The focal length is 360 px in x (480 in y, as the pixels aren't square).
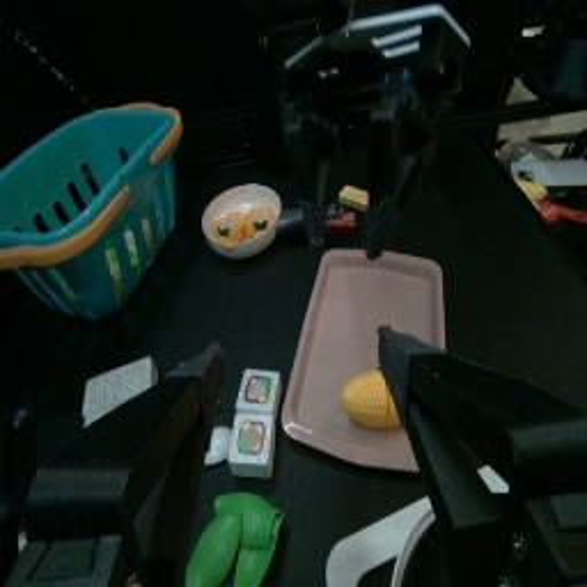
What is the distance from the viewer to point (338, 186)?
59.5 cm

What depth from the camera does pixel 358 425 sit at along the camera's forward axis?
341 millimetres

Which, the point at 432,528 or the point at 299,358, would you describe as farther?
the point at 299,358

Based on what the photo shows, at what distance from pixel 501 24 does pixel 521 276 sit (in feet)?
1.568

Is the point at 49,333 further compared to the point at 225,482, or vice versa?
the point at 49,333

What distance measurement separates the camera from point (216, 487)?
325 millimetres

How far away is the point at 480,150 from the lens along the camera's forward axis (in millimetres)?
610

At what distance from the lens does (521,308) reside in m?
0.406

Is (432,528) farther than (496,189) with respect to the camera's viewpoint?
No

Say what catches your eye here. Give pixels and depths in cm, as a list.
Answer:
- small bowl (239, 218): 55.0 cm

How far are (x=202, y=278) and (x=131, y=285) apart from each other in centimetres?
9.2

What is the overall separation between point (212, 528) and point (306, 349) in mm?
165

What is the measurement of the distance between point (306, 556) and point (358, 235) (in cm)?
33.3

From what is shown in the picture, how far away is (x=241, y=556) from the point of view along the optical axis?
284 mm

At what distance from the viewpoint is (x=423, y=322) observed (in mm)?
410

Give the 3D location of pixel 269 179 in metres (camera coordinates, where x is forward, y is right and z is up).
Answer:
(0.631, -0.043, 0.154)

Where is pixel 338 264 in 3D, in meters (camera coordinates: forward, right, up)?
(0.478, 0.059, 0.032)

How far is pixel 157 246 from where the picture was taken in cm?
51.7
